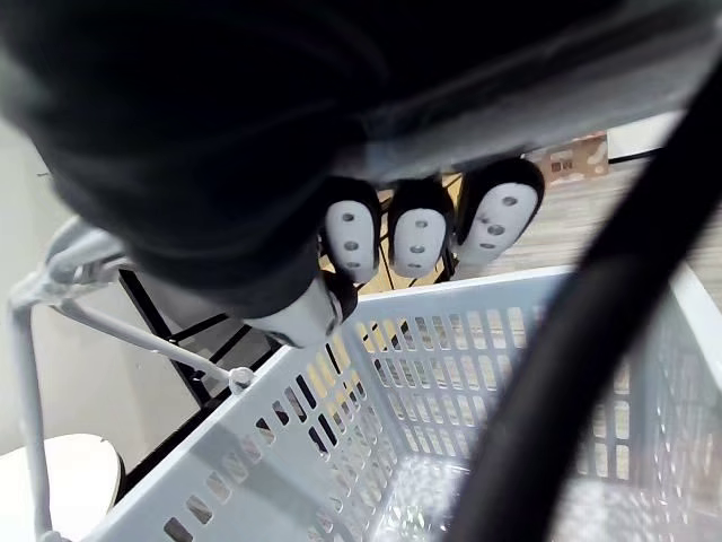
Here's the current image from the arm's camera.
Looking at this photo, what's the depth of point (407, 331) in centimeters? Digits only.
30.2
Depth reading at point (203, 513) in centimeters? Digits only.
19.1
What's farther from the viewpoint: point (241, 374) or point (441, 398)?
point (441, 398)
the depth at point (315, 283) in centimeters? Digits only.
8.9
